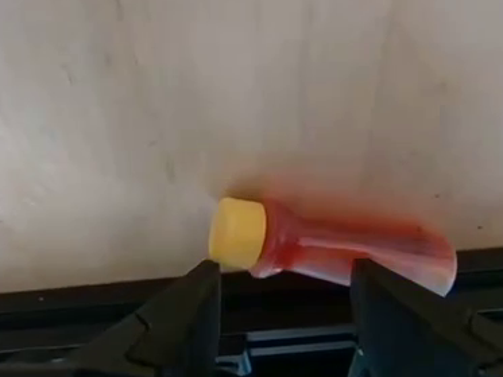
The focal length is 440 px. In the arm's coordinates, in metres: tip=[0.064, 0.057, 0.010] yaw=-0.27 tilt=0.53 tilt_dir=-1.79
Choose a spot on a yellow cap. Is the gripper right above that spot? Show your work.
Yellow cap: pixel (238, 225)
Where the gripper would land: (283, 266)
Error right in the picture ≈ -0.012 m
Error up in the picture ≈ 0.012 m
Picture right, in the arm's axes = (cos(yaw), sin(yaw)) = (cos(-0.27), sin(-0.27)) = (0.964, -0.267)
Picture up, in the arm's axes = (-sin(yaw), cos(yaw)) = (0.267, 0.964)
Move = error right * picture right + error up * picture up = -0.012 * (0.964, -0.267) + 0.012 * (0.267, 0.964) = (-0.008, 0.015) m
Goal = tip + move = (0.064, 0.057) + (-0.008, 0.015) = (0.056, 0.072) m
Length of the move = sqrt((-0.008)^2 + 0.015^2) = 0.017 m
Lined up (within 0.02 m)? 0.017 < 0.02, so yes
